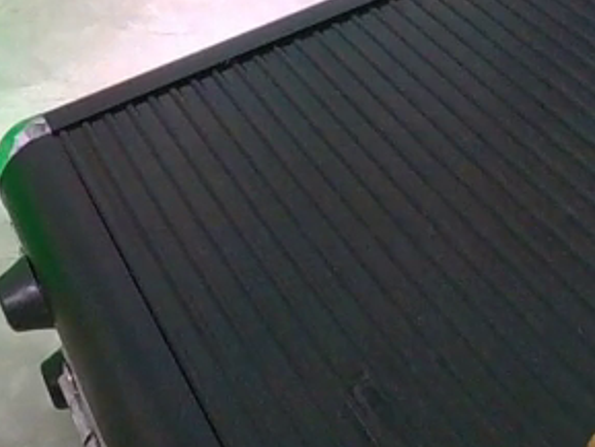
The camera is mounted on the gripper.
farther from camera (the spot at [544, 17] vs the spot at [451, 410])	the spot at [544, 17]
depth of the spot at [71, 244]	14 cm
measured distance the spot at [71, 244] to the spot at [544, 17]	11 cm
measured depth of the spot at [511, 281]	13 cm
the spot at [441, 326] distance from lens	13 cm
